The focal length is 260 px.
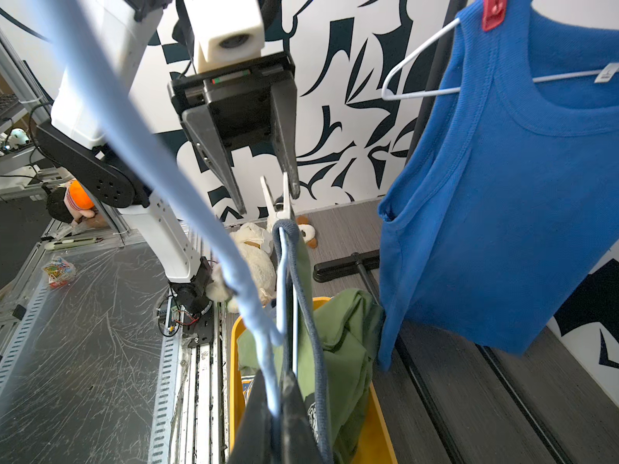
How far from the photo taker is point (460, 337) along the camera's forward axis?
1.945 feet

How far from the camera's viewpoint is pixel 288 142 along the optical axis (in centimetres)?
21.0

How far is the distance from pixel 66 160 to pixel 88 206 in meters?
0.597

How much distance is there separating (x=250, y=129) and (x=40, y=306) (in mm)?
800

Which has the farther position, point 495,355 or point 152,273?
point 152,273

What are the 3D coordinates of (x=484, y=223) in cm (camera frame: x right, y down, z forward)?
(21.6, -1.0, 34.8)

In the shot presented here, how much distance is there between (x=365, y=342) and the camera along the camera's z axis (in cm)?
49.7

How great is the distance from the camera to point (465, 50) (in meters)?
0.216

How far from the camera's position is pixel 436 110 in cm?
26.2

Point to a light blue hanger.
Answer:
(120, 120)

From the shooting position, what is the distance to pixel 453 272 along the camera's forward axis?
0.416 metres

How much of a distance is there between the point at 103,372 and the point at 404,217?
66.5 cm

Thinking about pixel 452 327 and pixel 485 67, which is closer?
pixel 485 67

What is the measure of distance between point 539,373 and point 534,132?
0.505 m

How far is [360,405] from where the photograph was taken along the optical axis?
46.0 cm

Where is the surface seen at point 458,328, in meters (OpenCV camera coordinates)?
(0.304, 0.186, 0.569)

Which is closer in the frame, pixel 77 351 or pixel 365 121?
pixel 77 351

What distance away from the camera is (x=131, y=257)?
727mm
